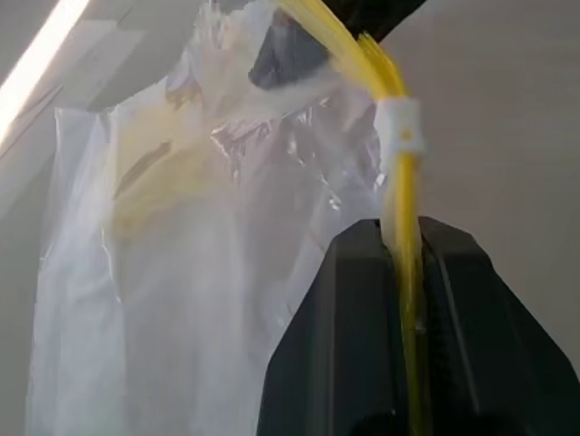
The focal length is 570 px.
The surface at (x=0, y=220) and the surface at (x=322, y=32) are 19.0cm apart.
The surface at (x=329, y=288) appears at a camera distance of 7.2cm.
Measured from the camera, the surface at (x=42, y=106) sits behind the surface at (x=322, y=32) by 18.6cm.
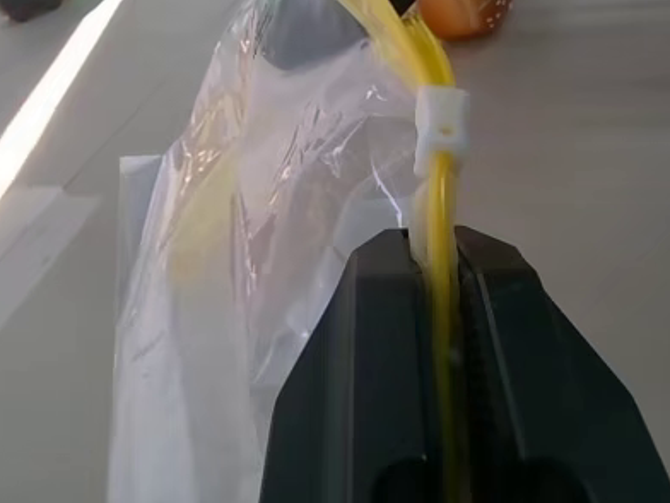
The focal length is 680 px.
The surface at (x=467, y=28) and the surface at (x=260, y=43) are 14.0cm apart.
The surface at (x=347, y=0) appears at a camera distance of 13.1cm.
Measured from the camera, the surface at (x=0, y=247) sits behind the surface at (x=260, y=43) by 11.2cm.
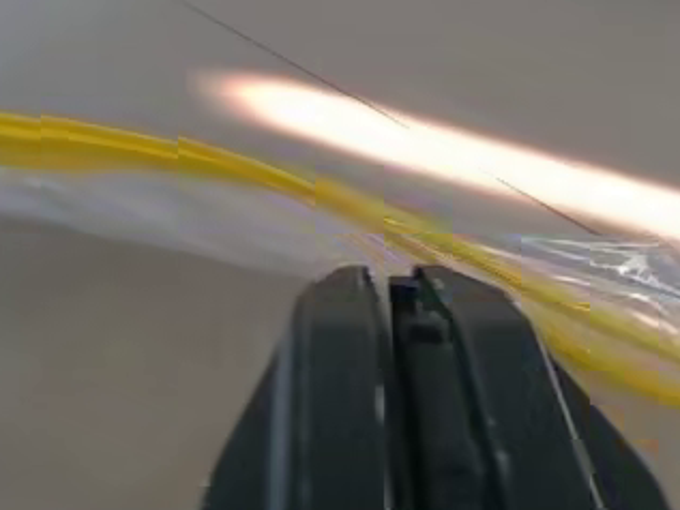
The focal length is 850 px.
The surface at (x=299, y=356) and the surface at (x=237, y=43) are 27.9cm apart.
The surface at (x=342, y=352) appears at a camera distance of 7.3cm.
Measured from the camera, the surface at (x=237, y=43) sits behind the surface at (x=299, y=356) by 26.0cm.
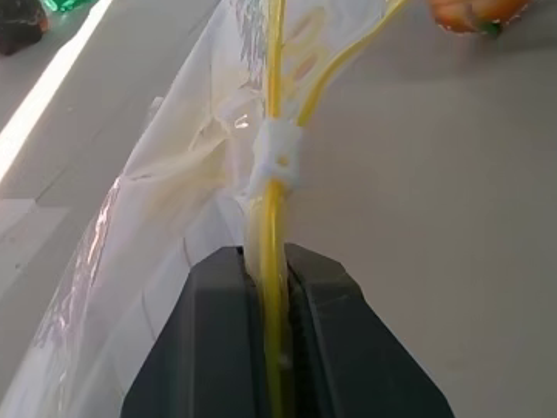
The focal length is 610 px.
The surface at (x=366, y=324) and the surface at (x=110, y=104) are 30.4cm apart.
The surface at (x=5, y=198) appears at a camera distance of 29.3cm.
